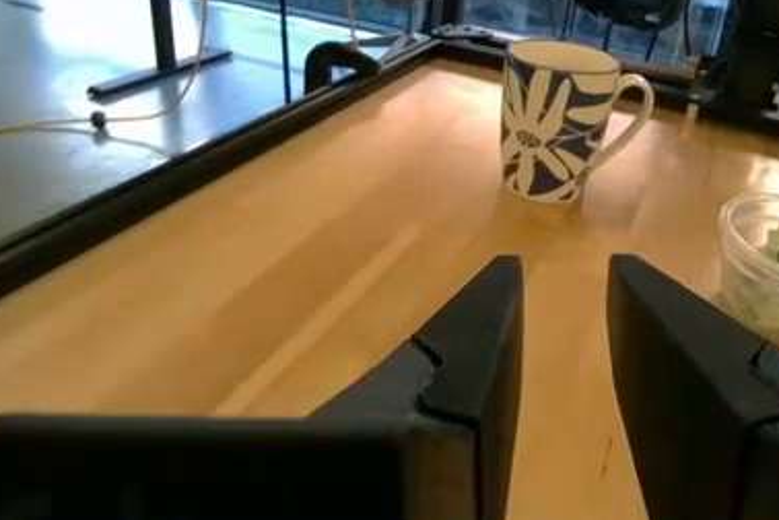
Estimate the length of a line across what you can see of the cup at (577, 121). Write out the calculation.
Real size ≈ 12.0 cm
Opposite edges: (577, 46), (577, 199)
Size in pixels = 199 − 46 = 153 px
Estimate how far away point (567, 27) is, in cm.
326.7
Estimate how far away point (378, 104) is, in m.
0.669
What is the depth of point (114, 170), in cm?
213.4
